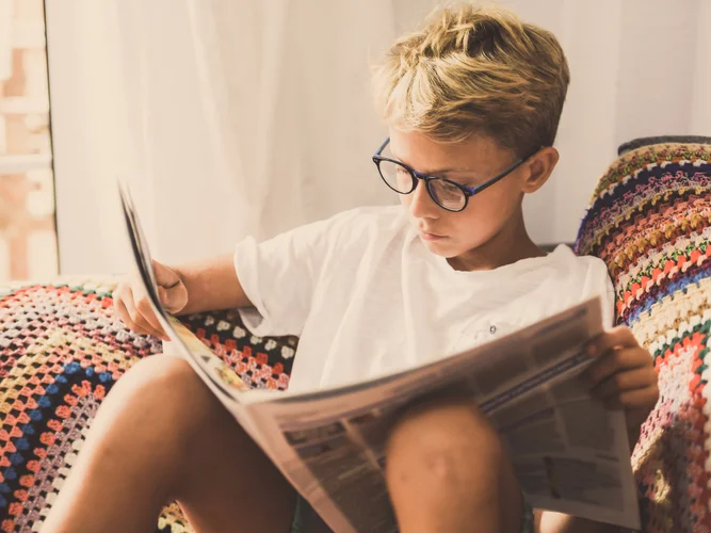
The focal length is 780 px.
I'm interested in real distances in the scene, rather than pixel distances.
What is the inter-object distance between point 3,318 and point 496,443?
664 millimetres

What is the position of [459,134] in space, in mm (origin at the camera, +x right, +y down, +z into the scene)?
(113, -142, 842)

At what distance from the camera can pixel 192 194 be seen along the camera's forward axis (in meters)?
1.23

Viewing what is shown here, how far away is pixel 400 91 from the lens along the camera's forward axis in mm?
884

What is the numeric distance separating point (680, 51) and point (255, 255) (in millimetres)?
872

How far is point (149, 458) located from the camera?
0.77 metres

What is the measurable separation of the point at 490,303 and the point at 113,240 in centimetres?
70

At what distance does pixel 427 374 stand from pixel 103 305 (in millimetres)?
608

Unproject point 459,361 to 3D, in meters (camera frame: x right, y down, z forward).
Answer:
(0.08, 0.07, 0.60)

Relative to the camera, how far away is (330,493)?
71cm

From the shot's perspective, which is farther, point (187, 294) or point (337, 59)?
point (337, 59)

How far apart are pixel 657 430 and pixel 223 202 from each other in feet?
2.47

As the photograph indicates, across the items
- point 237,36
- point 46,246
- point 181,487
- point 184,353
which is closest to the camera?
point 184,353

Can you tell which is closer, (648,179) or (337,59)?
(648,179)

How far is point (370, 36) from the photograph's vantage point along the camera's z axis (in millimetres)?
1234

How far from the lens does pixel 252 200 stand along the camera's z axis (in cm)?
124

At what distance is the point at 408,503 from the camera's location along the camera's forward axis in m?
0.65

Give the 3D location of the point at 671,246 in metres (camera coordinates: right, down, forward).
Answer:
(0.35, -0.02, 0.87)

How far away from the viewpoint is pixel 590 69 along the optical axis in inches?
53.9

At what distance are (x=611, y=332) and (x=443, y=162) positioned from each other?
282mm

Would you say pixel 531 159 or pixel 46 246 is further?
pixel 46 246

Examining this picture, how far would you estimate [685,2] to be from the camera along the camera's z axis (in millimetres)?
1355

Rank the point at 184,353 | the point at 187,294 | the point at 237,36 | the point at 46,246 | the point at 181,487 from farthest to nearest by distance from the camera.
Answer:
1. the point at 46,246
2. the point at 237,36
3. the point at 187,294
4. the point at 181,487
5. the point at 184,353
